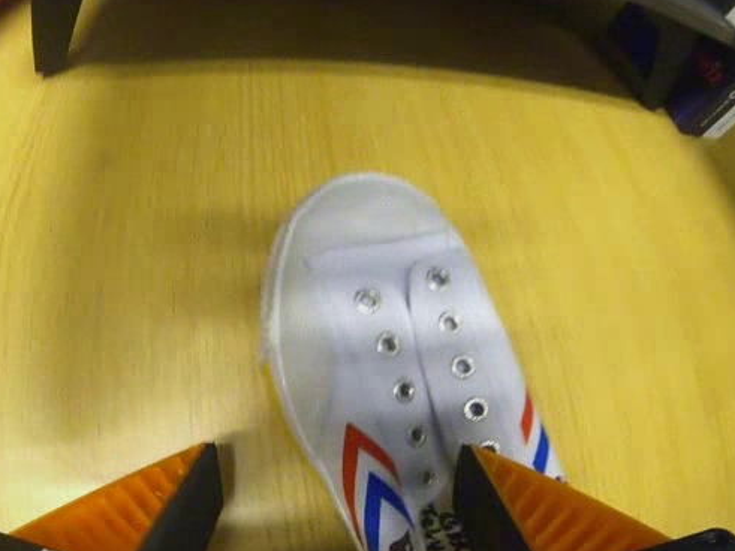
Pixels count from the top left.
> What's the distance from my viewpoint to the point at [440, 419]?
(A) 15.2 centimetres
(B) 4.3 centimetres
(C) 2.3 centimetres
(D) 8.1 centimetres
(A) 15.2 centimetres
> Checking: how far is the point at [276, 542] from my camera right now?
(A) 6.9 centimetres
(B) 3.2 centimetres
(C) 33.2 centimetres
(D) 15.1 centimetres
(D) 15.1 centimetres
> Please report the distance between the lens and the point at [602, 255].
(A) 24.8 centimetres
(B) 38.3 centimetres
(A) 24.8 centimetres
